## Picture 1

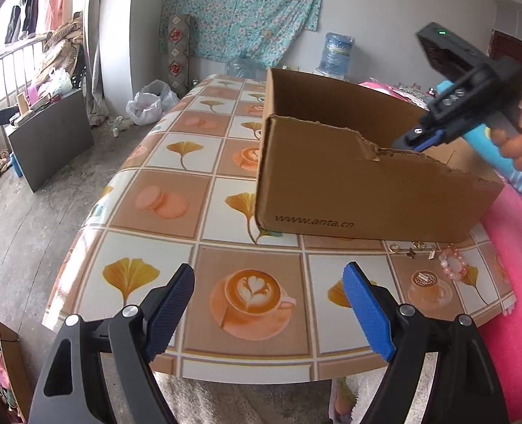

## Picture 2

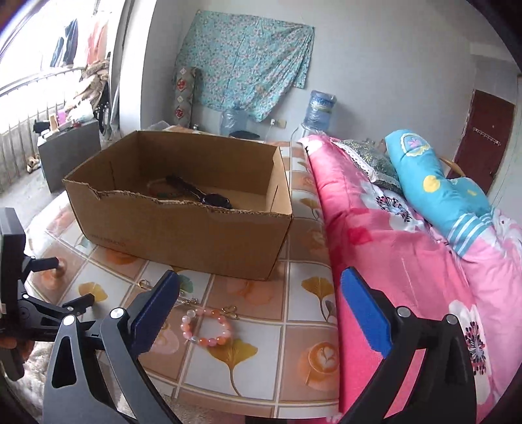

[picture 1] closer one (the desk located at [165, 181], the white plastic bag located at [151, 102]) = desk
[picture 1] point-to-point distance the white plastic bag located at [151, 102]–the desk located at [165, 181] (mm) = 1439
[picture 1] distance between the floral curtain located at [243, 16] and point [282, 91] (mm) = 1787
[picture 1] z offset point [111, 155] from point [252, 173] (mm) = 792
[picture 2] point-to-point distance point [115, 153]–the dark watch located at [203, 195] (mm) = 192
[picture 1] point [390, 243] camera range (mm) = 221
